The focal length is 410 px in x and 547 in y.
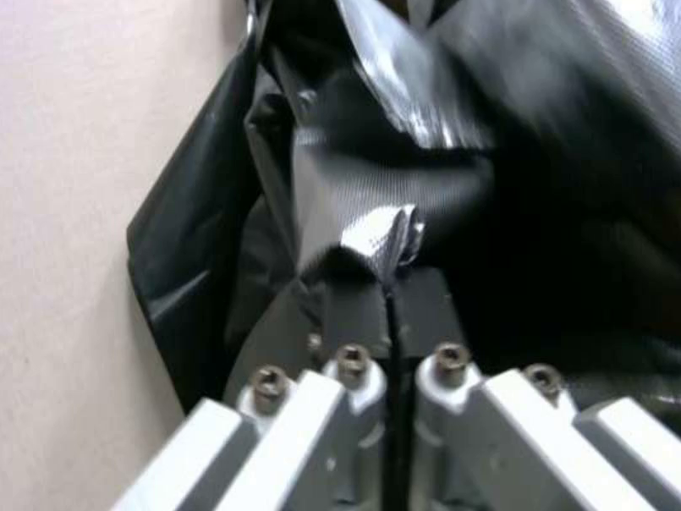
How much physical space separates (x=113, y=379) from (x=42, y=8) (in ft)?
0.477

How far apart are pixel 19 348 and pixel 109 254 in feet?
0.168

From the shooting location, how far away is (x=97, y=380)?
0.211 metres

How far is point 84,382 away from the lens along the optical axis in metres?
0.208

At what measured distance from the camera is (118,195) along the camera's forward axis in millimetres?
217

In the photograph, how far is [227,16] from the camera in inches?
9.79

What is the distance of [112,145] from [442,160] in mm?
176

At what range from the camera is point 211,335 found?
213mm

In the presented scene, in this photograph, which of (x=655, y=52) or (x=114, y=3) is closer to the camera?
(x=655, y=52)

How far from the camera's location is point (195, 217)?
0.209m

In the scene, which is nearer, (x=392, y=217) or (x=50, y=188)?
(x=392, y=217)

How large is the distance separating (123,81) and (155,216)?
0.212 ft

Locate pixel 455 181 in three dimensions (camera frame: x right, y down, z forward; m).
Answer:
(0.038, -0.018, 0.136)

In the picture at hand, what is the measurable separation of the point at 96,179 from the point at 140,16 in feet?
0.238

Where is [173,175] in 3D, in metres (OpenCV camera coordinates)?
(-0.085, -0.030, 0.208)

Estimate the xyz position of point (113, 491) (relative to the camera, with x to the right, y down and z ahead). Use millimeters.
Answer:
(-119, 93, 215)

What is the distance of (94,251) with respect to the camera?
0.212 meters

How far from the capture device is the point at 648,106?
0.112 metres

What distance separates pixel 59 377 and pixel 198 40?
0.512ft

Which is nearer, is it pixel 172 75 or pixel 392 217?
pixel 392 217

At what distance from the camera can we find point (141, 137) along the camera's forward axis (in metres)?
0.224
